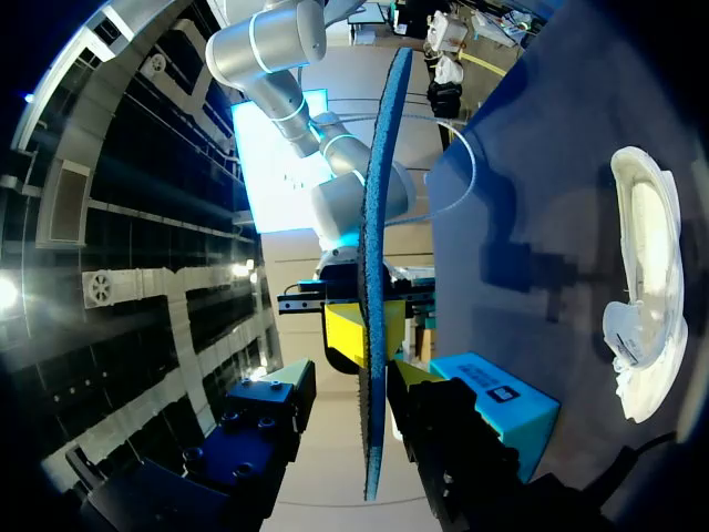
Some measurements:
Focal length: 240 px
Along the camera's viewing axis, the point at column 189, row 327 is 3.85 metres out.
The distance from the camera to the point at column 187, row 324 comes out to 3.81 metres.
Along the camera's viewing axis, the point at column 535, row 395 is 0.29 metres out.
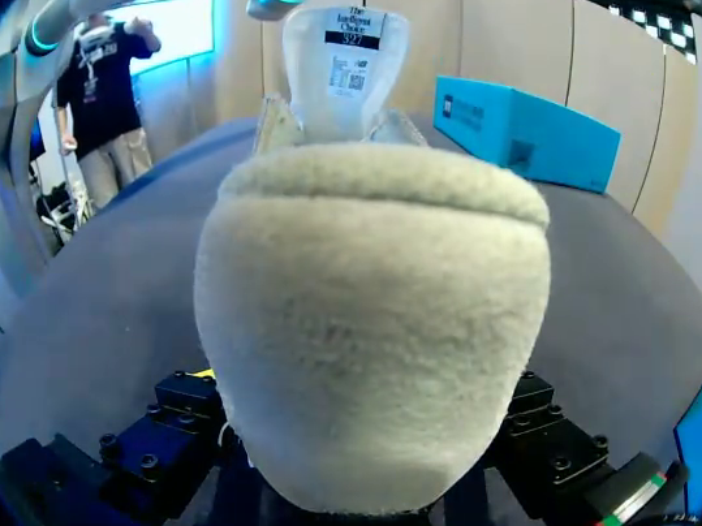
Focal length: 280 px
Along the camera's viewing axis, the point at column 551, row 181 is 0.36 metres out.
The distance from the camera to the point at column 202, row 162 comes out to 0.42 metres.
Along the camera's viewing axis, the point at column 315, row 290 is 0.04 metres out.
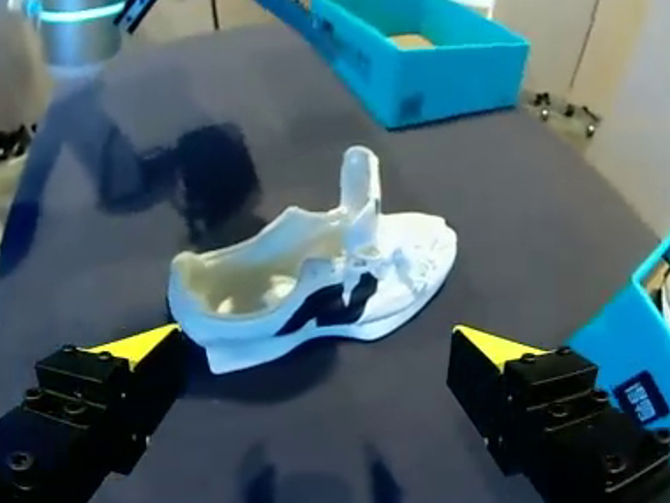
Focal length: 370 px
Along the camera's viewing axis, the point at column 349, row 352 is 0.35 metres out.
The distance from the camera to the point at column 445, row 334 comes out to 0.37 metres.
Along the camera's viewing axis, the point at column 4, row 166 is 1.59 metres out.
